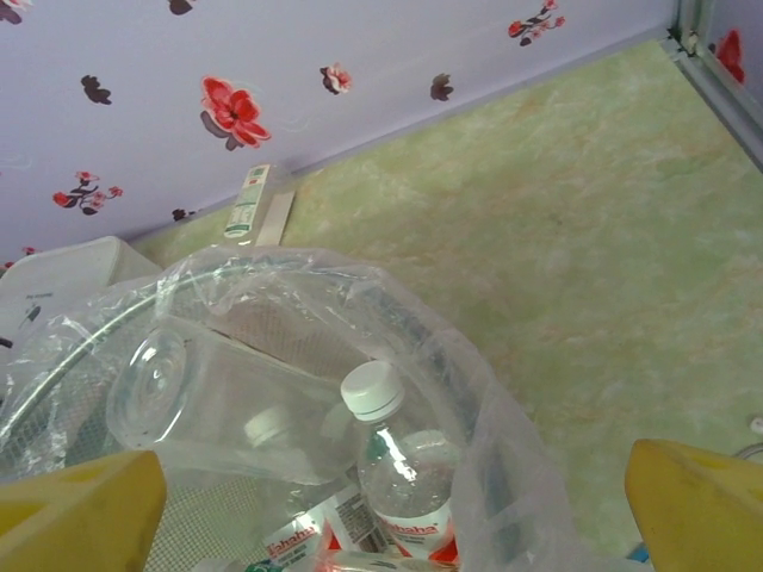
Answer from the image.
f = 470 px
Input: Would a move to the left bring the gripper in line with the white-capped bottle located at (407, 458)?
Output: No.
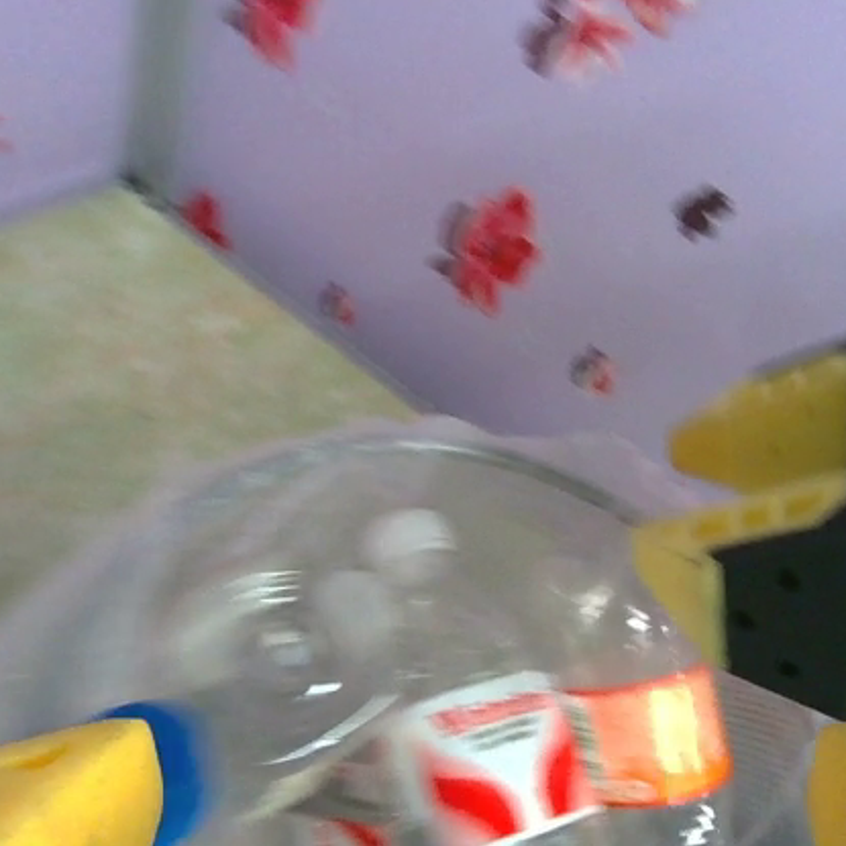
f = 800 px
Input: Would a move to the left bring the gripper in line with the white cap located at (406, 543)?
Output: Yes.
